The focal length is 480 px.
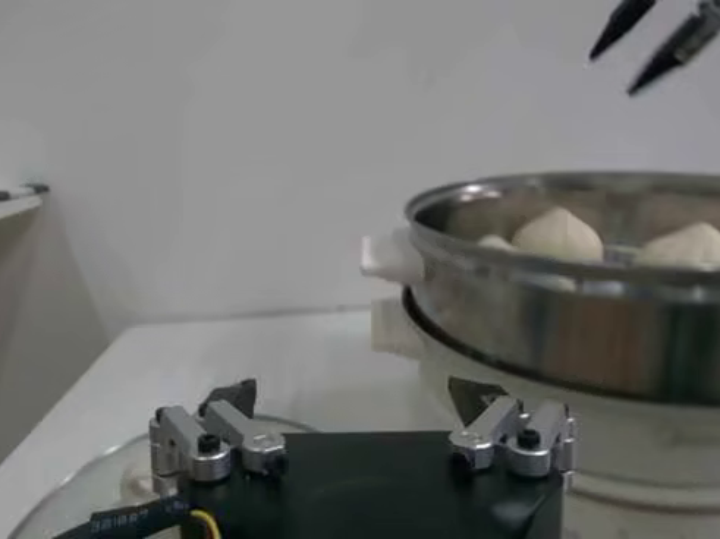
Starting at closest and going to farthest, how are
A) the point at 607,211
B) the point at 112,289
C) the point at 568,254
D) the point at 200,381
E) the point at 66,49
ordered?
1. the point at 568,254
2. the point at 607,211
3. the point at 200,381
4. the point at 66,49
5. the point at 112,289

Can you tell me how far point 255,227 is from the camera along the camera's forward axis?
0.696m

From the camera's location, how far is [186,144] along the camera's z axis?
2.149 ft

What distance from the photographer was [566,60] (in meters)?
0.645

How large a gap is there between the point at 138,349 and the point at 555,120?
25.58 inches

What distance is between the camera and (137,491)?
332mm

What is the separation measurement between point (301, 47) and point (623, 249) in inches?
17.79

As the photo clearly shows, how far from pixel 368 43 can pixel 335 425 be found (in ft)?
1.559

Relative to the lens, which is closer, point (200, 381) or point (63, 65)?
point (200, 381)

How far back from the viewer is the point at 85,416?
1.649ft

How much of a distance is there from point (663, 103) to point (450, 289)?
555 mm

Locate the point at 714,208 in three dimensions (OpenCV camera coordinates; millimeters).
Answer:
(297, -51, 422)

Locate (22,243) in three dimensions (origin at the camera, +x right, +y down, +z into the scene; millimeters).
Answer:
(-505, -39, 684)

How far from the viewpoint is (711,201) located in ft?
1.388

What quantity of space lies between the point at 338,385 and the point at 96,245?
0.431m

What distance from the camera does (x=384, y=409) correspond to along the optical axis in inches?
19.67

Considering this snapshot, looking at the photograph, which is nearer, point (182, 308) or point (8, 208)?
point (8, 208)

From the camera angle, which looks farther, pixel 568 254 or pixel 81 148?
pixel 81 148

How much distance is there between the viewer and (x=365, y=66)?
2.088ft

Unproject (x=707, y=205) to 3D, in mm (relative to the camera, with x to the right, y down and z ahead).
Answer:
(294, -54, 425)

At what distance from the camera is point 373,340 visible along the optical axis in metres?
0.376

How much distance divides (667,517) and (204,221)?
0.611m

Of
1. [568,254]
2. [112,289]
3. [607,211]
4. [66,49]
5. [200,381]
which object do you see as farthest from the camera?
[112,289]
